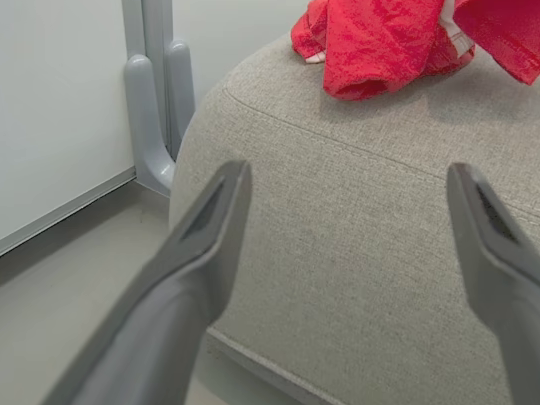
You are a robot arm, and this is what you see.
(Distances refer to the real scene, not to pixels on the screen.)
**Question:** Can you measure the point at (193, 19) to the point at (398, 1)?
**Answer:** 45.1 cm

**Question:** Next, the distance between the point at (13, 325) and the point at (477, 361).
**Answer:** 50.2 cm

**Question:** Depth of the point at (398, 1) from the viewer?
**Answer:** 29.1 cm

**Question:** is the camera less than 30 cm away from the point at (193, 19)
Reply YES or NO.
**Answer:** NO

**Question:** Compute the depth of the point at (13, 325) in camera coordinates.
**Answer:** 58.7 cm

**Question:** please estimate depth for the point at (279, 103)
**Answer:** 35.3 cm

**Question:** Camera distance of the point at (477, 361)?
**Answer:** 29.8 cm

